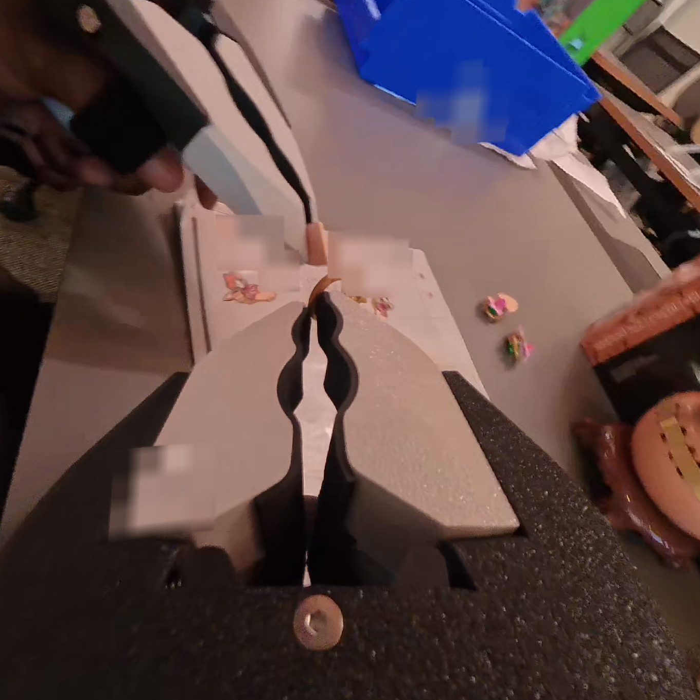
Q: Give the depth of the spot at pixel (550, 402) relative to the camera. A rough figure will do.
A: Around 0.30 m.
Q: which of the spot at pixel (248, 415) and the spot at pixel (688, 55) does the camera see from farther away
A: The spot at pixel (688, 55).
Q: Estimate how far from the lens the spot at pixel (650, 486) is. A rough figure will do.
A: Around 0.24 m.
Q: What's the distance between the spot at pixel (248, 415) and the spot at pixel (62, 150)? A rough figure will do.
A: Around 0.15 m.
